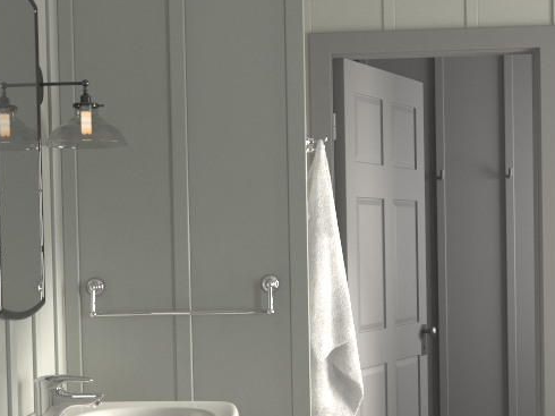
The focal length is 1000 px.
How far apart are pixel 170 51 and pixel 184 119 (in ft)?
0.70

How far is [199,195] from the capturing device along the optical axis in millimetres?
3099

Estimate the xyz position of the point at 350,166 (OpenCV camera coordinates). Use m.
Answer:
(0.30, -0.17, 4.19)

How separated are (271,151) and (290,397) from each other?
76 cm

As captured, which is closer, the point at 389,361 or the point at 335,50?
the point at 335,50

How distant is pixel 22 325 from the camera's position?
260 cm

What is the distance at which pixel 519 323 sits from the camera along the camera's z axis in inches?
211

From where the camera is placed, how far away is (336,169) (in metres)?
4.17

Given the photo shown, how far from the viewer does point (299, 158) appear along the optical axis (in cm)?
309

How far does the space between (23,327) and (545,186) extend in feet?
7.58

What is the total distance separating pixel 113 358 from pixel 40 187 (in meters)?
0.63

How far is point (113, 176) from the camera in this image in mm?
3109

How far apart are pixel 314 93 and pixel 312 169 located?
902 mm

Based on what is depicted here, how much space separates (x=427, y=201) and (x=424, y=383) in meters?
1.09

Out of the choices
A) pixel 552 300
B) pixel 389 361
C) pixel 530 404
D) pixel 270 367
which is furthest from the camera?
pixel 530 404

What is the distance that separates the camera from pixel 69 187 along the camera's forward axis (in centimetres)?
310

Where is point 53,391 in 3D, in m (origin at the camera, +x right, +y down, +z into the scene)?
(-0.58, 0.47, 2.54)

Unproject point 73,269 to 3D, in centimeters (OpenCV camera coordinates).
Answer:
(-64, 19, 309)

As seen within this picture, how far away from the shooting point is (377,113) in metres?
4.43

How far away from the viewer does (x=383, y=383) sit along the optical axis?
14.4 feet

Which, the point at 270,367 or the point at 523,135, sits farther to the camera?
the point at 523,135

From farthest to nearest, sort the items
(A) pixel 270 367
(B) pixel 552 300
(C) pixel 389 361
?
(C) pixel 389 361, (B) pixel 552 300, (A) pixel 270 367

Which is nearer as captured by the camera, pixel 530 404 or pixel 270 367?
pixel 270 367
